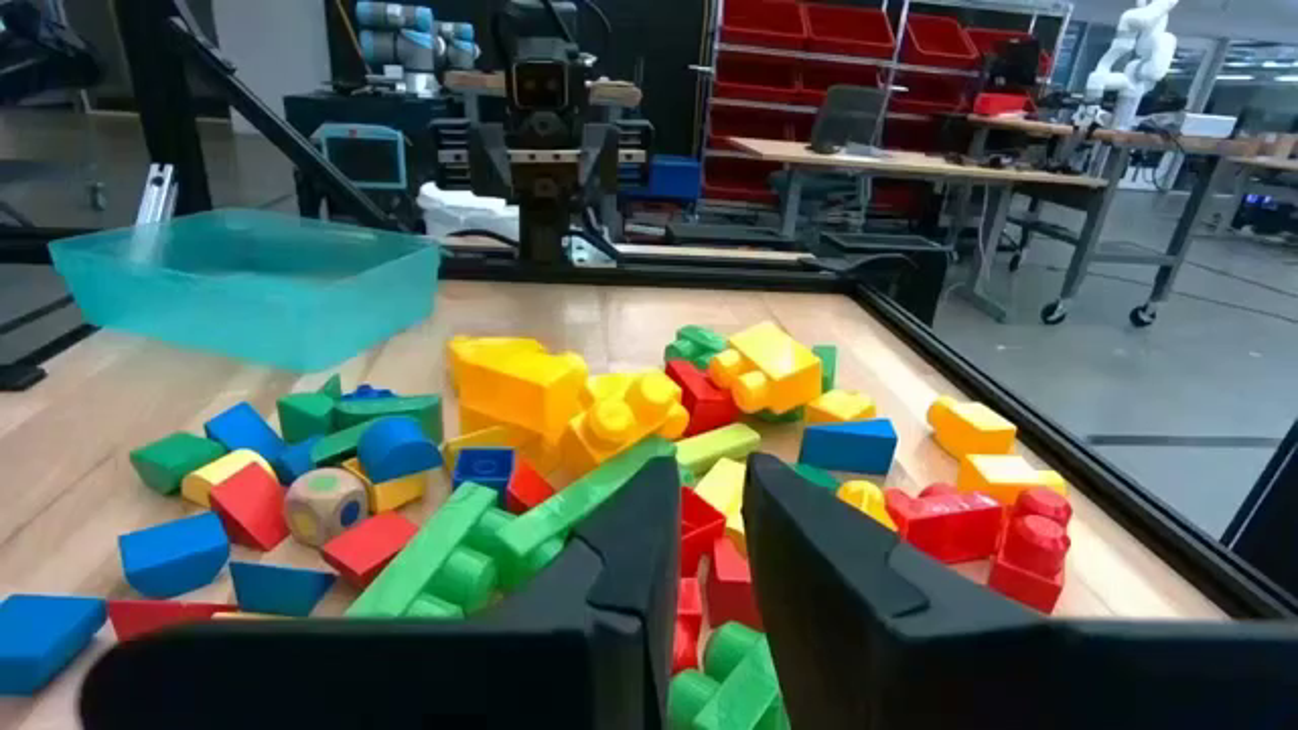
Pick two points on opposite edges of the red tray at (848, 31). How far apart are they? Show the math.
Physical size: about 54.3 cm
Opposite edges: (808, 27), (893, 35)
Size in the image = sqrt((893 - 808)^2 + (35 - 27)^2) = 85 px
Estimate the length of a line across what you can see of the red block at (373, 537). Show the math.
Physical size: about 3.9 cm
Opposite edges: (339, 571), (398, 513)
Size in the image = sqrt((398 - 339)^2 + (571 - 513)^2) = 83 px
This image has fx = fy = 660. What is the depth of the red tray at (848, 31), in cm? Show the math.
Depth = focal length * physical size / size in the image = 660 * 54.3 / 85 = 421.6 cm
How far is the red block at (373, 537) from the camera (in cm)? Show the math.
Depth = focal length * physical size / size in the image = 660 * 3.9 / 83 = 31.0 cm
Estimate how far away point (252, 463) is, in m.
0.359
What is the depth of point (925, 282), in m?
2.556
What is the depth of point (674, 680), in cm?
25.6
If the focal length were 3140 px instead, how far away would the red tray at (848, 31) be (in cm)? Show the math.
Depth = focal length * physical size / size in the image = 3140 * 54.3 / 85 = 2005.9 cm
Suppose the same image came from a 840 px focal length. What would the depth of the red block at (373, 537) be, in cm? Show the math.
Depth = focal length * physical size / size in the image = 840 * 3.9 / 83 = 39.5 cm
